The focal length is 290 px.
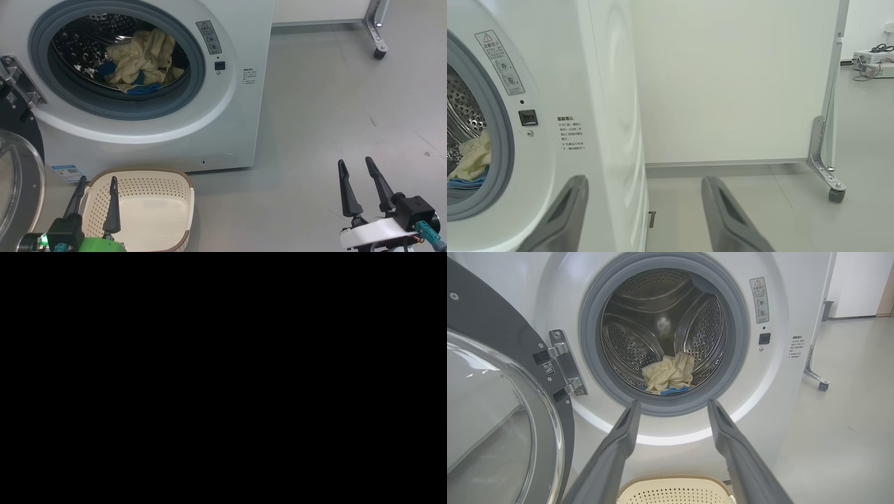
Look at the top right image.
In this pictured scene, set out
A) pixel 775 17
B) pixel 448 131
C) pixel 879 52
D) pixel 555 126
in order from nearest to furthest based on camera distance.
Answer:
1. pixel 555 126
2. pixel 448 131
3. pixel 775 17
4. pixel 879 52

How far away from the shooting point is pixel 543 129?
1.263ft

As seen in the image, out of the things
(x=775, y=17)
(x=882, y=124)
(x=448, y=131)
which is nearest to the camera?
(x=448, y=131)

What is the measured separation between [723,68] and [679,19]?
0.663ft

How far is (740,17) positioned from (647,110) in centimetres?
39.5

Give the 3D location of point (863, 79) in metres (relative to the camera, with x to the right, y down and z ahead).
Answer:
(1.649, -0.385, 2.801)

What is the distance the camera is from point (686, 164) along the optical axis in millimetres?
1109

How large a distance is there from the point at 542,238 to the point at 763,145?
3.506 feet

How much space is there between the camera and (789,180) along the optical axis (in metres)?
1.120

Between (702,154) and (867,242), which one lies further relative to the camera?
(702,154)

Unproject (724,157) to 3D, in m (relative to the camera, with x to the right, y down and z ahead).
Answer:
(0.195, 0.119, 1.098)

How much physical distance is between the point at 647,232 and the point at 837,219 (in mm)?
565

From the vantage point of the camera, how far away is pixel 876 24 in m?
3.593

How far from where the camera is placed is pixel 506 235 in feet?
1.433

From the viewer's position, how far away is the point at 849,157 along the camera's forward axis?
127.7cm

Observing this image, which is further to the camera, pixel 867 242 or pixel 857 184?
pixel 857 184

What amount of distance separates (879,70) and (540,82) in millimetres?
3450

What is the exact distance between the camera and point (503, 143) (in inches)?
15.33

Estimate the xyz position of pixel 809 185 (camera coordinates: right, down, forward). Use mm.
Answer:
(492, 215, 1077)

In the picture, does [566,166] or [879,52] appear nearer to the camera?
[566,166]

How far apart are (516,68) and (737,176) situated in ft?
3.207

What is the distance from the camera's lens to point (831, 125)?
1045 millimetres

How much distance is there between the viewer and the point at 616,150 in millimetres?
466
